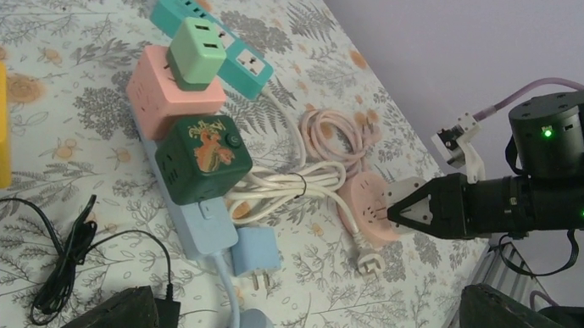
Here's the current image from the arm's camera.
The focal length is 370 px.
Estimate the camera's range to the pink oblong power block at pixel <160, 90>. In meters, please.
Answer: roughly 0.294 m
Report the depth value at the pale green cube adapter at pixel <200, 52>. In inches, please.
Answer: roughly 10.8 in
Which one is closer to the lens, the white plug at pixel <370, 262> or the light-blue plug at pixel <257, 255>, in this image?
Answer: the light-blue plug
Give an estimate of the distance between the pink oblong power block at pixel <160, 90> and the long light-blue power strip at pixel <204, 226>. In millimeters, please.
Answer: roughly 121 mm
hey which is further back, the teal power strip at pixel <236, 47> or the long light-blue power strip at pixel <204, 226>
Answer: the teal power strip
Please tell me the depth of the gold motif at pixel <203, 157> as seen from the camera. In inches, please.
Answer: roughly 11.2 in
